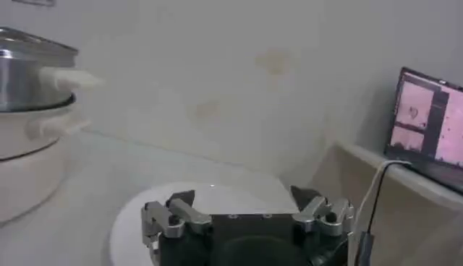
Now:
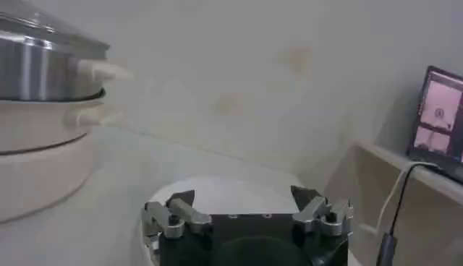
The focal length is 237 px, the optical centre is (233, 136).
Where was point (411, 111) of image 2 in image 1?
[387, 111]
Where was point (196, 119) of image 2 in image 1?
[177, 123]
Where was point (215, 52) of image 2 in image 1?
[194, 56]
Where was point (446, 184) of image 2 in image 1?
[417, 182]
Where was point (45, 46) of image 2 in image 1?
[5, 55]
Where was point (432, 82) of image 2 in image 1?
[405, 83]
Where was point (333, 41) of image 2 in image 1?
[311, 44]
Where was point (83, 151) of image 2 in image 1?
[53, 160]
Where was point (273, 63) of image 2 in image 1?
[253, 66]
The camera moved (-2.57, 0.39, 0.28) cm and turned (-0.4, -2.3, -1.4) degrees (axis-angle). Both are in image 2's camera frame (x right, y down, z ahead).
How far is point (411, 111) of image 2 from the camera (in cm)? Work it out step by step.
Match in image 1: (387, 111)
Lens distortion: small
With the camera's turn undone = (387, 111) rotated by (0.4, 2.3, 1.4) degrees = (402, 113)
Parallax in x = 402 - 411 = -9 px, too small to triangulate
Depth ≈ 72.4 cm
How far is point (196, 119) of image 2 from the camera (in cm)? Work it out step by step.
Match in image 1: (177, 123)
Lens distortion: small
With the camera's turn undone = (177, 123) rotated by (0.4, 2.3, 1.4) degrees = (187, 120)
Parallax in x = 187 - 196 = -9 px, too small to triangulate
Depth ≈ 68.0 cm
